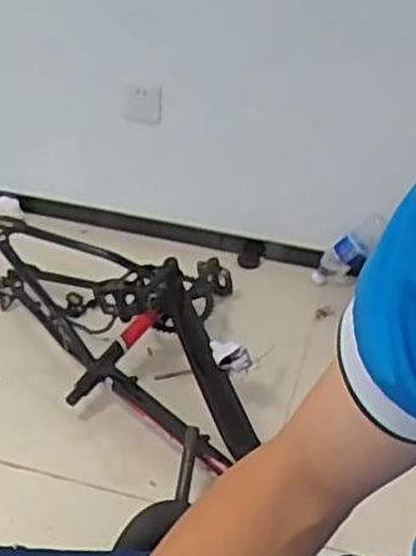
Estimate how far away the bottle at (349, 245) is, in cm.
176.6
